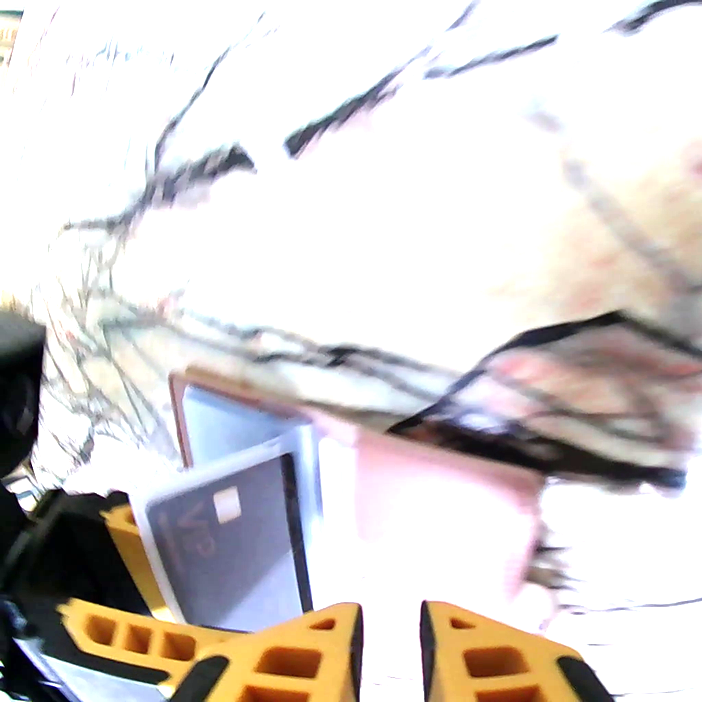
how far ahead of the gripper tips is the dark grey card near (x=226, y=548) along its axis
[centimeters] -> 3.0 cm
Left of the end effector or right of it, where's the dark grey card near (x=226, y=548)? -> left
